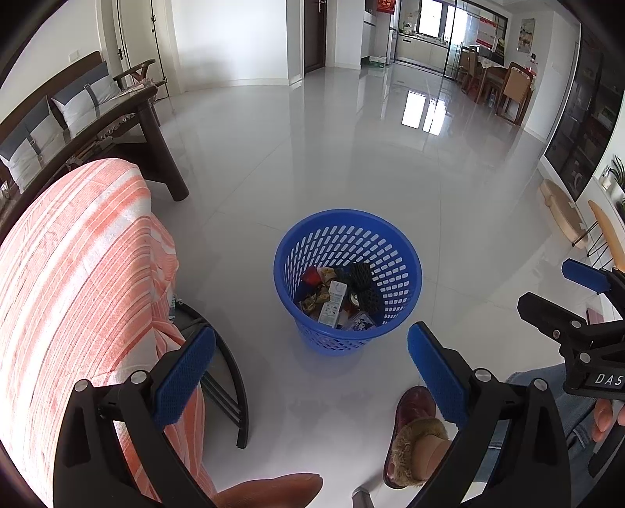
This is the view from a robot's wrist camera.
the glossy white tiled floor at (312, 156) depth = 102.6 cm
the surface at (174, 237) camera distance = 73.6 cm
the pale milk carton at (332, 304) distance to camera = 52.7 cm
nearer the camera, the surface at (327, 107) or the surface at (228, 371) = the surface at (228, 371)
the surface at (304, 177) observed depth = 92.5 cm
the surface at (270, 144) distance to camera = 109.5 cm
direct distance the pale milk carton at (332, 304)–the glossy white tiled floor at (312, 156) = 76.7 cm
